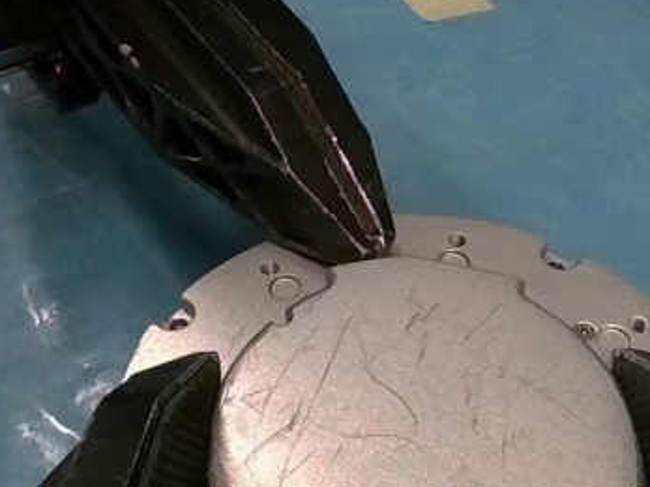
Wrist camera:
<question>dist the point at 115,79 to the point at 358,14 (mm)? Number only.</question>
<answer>131</answer>
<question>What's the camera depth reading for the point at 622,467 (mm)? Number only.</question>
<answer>86</answer>
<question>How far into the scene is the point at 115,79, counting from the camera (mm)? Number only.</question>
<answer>131</answer>
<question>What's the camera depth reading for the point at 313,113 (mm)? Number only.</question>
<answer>118</answer>
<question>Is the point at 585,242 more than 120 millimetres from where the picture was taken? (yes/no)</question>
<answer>yes</answer>
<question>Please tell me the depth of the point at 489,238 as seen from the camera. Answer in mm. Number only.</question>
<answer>122</answer>
